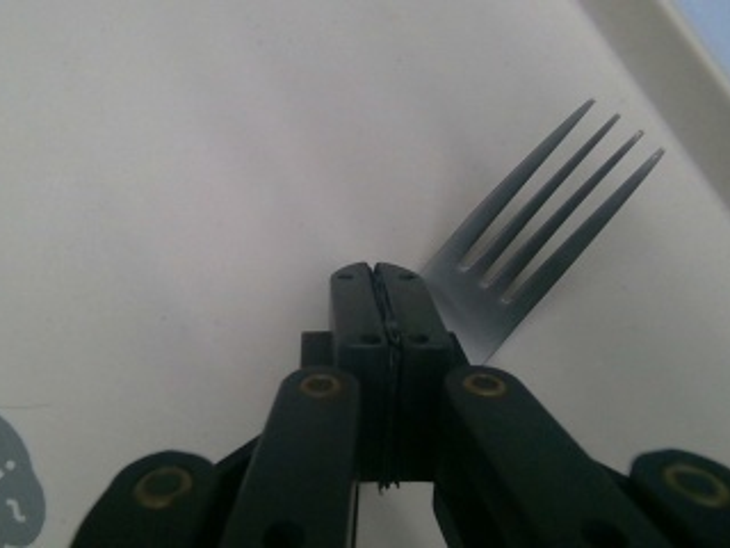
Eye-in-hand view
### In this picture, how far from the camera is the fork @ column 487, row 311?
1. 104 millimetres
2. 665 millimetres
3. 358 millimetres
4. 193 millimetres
1

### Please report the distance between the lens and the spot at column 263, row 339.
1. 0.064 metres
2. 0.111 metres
2

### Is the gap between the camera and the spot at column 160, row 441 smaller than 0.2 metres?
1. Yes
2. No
1

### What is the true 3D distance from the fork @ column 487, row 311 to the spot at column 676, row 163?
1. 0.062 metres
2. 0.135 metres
1

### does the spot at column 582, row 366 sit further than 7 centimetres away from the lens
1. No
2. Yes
2

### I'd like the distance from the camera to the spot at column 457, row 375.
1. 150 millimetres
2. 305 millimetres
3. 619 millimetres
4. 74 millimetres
4

